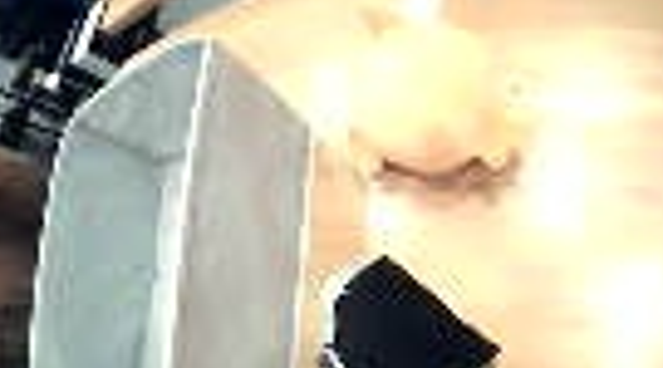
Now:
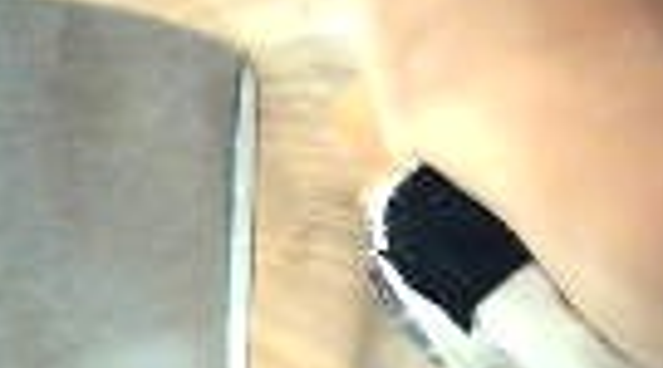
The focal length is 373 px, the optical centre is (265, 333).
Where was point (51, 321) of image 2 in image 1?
[268, 166]
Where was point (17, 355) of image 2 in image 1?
[259, 168]
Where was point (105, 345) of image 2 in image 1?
[275, 185]
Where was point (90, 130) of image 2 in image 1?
[281, 128]
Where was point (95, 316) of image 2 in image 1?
[275, 174]
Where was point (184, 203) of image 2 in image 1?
[296, 161]
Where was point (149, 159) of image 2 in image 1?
[291, 143]
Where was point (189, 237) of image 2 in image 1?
[296, 172]
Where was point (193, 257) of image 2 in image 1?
[297, 179]
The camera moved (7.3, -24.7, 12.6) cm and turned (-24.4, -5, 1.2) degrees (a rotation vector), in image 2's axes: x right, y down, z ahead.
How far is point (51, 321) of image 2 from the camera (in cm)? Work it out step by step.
Same point in image 1: (268, 166)
Lens distortion: too large to triangulate
Estimated depth ≈ 8.5 cm
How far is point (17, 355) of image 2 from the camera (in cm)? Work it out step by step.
Same point in image 1: (259, 168)
Lens distortion: too large to triangulate
Estimated depth ≈ 8.0 cm
